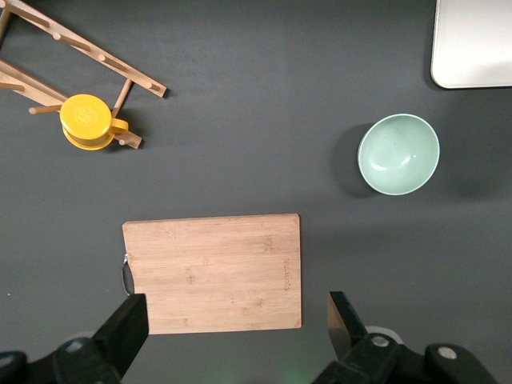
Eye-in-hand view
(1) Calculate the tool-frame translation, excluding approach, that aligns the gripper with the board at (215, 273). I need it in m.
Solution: Shift 0.073m left and 0.125m down.
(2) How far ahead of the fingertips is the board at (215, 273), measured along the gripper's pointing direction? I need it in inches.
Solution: 16.6in ahead.
